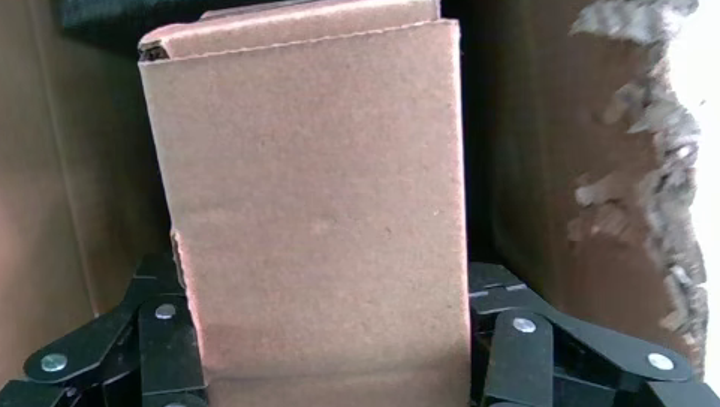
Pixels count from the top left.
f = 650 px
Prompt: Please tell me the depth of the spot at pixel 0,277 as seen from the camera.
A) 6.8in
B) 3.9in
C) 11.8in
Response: C

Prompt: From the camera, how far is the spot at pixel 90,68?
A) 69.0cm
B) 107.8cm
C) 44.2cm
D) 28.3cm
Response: C

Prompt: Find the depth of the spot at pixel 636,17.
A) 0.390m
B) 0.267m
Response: B

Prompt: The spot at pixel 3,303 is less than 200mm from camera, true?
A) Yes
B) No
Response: B

